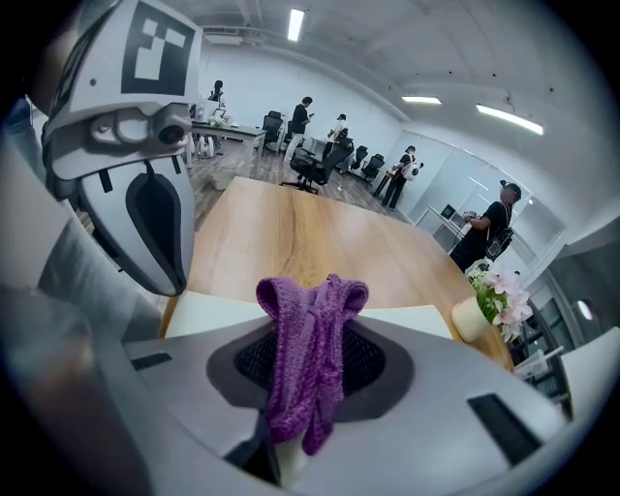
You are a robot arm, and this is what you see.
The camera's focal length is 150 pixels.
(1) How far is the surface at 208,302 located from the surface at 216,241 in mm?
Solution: 137 millimeters
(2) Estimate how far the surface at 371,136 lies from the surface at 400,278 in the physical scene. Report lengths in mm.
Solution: 5463 millimeters
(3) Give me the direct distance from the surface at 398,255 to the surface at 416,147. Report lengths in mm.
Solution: 5221 millimeters
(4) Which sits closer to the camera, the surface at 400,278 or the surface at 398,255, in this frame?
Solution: the surface at 400,278
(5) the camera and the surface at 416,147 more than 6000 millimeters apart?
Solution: no
